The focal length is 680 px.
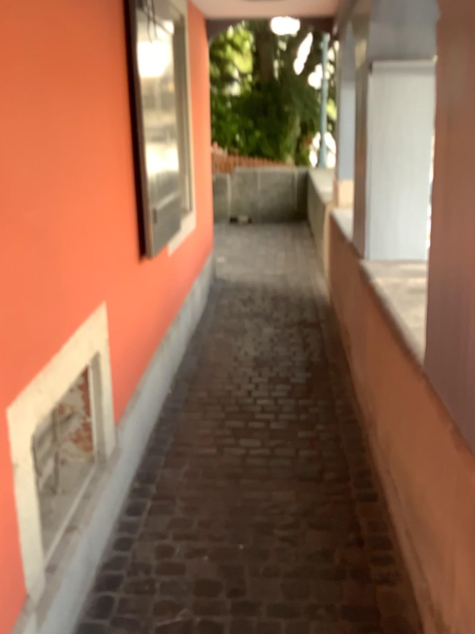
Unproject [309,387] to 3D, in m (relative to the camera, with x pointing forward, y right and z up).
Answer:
(3.66, 0.39, -0.38)

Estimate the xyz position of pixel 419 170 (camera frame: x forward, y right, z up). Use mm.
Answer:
(3129, 842, 676)

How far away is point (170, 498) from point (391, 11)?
7.67ft

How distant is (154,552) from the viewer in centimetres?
233

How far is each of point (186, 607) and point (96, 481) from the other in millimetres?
568

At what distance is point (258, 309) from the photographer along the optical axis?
4991 mm

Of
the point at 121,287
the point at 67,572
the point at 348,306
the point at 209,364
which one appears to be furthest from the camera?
the point at 209,364

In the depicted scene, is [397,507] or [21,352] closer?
[21,352]

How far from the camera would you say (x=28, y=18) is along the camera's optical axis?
1690 mm

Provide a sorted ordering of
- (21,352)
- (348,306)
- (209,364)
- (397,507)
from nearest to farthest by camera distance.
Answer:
(21,352) < (397,507) < (348,306) < (209,364)

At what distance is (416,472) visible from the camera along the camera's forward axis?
1.99 m

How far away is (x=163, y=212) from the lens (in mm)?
3406

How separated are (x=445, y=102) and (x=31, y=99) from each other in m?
1.02

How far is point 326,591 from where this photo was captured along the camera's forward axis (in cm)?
212

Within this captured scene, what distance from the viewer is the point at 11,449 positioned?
159 centimetres

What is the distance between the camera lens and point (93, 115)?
2318 millimetres

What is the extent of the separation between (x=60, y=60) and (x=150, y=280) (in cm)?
148

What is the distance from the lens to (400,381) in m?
2.22

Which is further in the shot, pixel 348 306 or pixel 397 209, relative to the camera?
pixel 348 306

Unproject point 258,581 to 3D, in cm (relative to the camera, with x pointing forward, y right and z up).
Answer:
(217, 6, -83)

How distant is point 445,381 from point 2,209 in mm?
1125

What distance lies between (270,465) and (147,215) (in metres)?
1.24

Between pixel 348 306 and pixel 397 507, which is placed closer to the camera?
pixel 397 507
